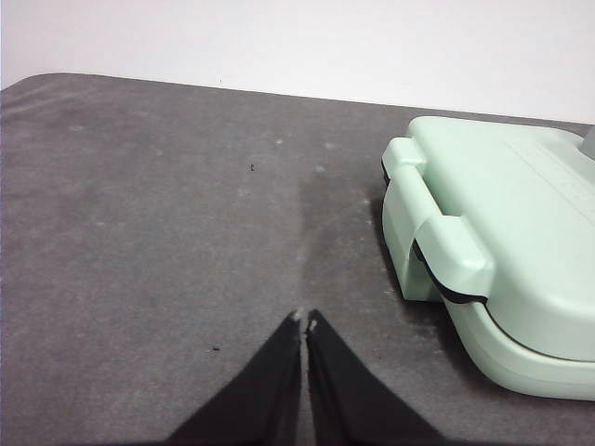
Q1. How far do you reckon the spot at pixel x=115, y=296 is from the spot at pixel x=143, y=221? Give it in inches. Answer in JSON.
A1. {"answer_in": 3.5}

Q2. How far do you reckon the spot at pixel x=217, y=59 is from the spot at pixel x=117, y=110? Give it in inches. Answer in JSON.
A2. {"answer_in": 7.2}

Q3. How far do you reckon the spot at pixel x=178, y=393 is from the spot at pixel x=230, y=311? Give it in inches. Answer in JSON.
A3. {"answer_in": 2.5}

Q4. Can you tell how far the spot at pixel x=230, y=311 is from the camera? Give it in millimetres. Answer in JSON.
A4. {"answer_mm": 276}

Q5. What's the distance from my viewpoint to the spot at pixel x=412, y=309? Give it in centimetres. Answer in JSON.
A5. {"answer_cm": 29.6}

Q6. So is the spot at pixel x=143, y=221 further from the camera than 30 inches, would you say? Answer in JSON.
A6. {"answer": false}

